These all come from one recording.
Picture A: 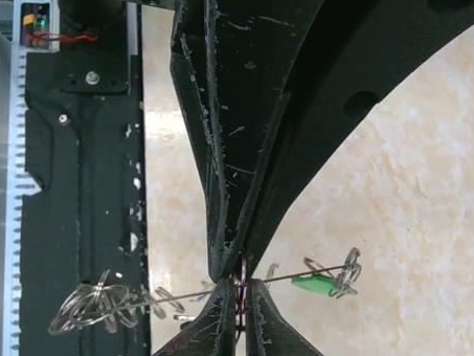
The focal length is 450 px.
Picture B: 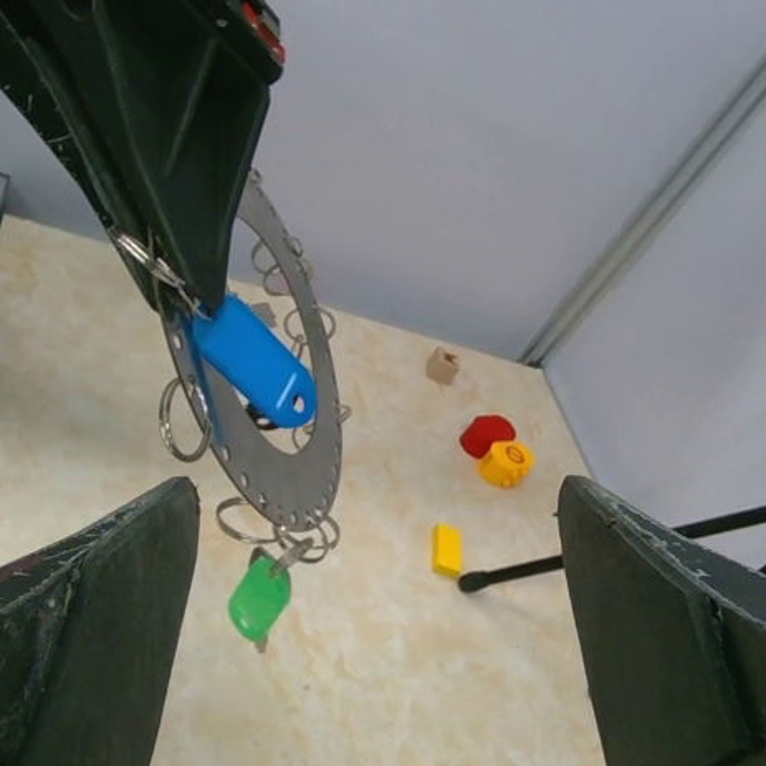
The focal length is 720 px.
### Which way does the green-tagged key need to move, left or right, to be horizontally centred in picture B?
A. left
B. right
B

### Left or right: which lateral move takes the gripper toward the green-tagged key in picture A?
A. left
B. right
B

